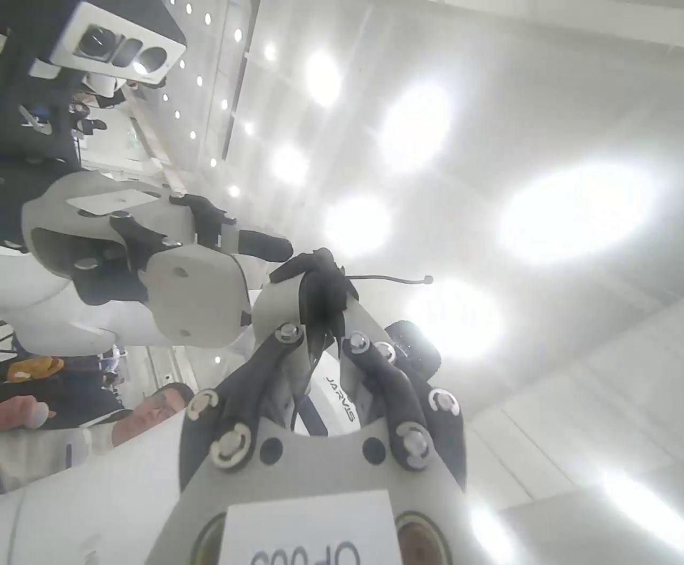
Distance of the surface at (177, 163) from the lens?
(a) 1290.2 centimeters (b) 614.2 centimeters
b
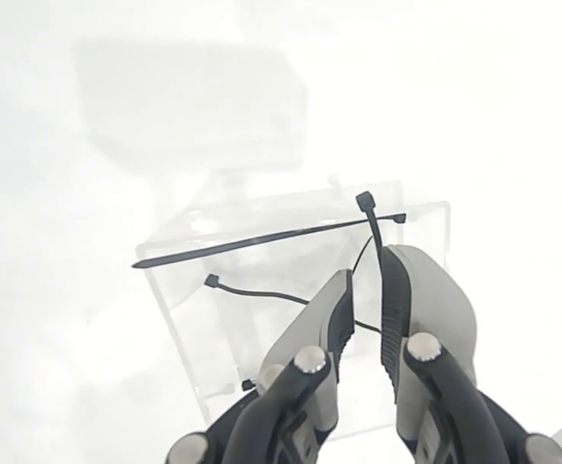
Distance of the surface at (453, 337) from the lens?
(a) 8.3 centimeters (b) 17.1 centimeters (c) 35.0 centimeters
a
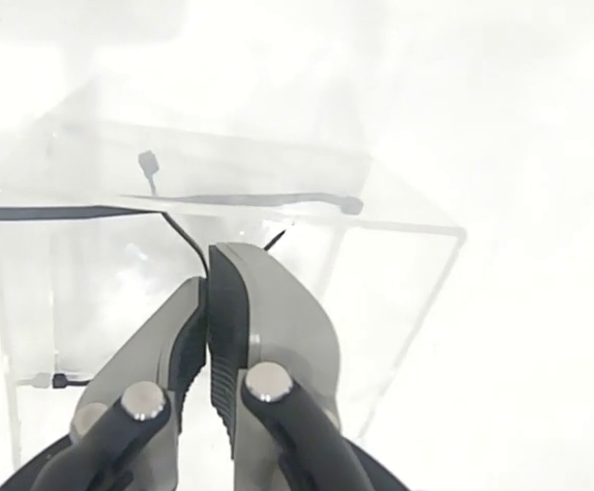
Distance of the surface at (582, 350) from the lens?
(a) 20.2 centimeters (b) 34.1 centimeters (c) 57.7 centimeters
a
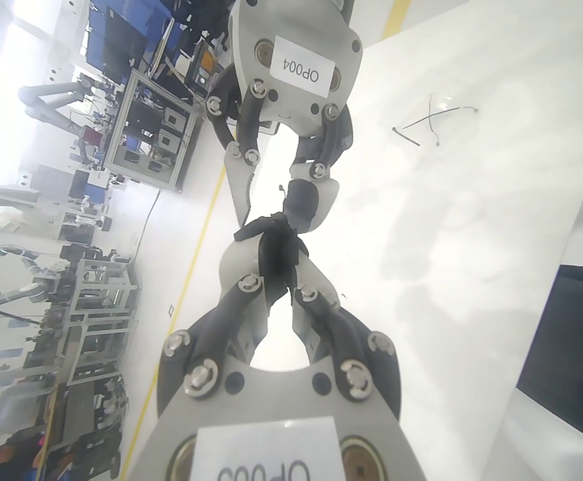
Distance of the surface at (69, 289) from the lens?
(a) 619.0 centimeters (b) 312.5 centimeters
b
